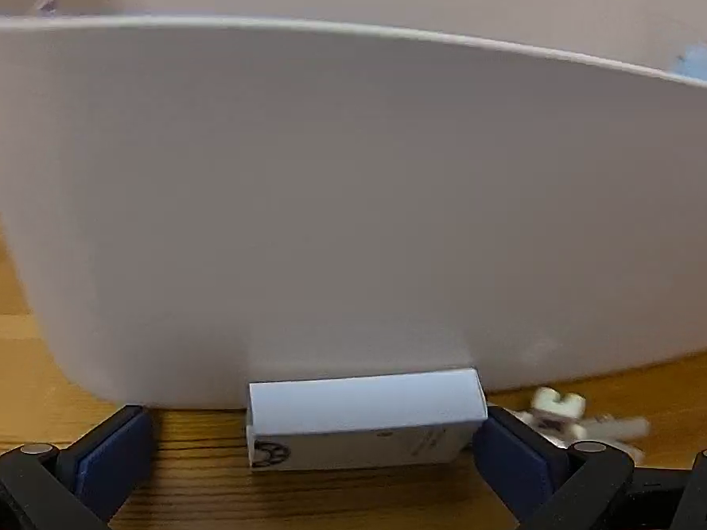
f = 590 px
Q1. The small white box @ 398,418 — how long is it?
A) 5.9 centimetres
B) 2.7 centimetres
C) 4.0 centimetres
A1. A

